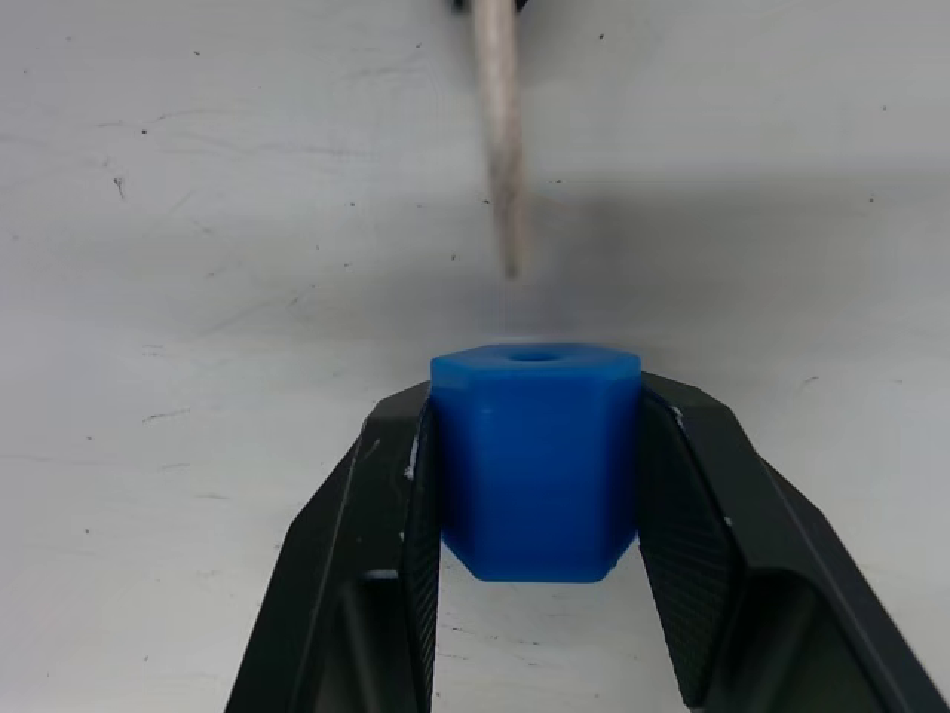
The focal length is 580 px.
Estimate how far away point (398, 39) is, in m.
0.10
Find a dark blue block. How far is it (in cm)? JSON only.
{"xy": [536, 419], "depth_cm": 7.7}
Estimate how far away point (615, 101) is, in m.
0.09
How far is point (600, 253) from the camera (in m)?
0.10
